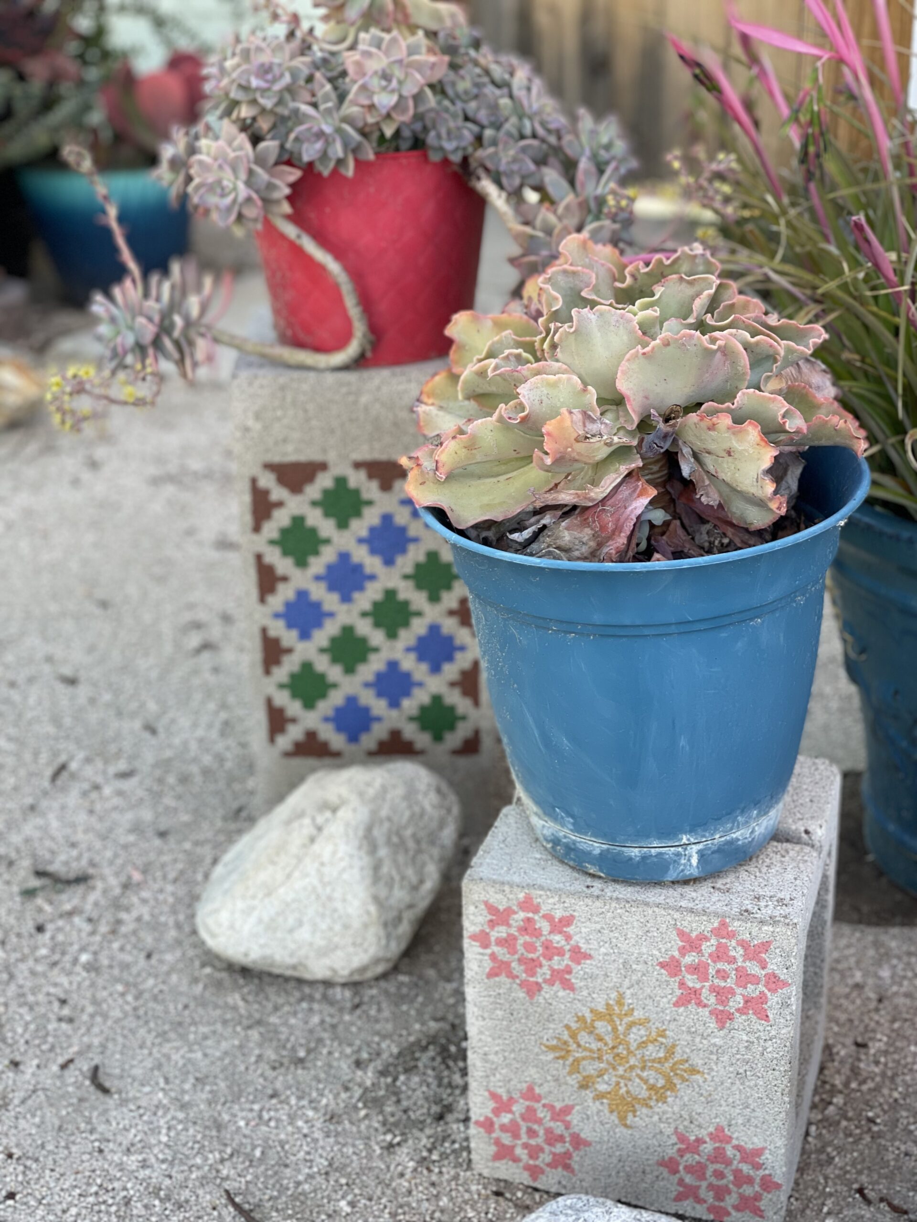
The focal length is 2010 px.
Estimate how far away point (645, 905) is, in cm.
128.4
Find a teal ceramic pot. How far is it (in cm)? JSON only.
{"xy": [86, 231], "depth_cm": 296.9}
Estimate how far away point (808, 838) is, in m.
1.35
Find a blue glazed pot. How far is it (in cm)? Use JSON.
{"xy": [657, 688], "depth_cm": 122.1}
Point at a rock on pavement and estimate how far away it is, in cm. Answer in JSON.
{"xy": [334, 874], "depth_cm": 152.6}
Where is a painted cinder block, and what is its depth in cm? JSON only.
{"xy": [350, 588], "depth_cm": 163.5}
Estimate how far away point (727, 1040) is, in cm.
129.5
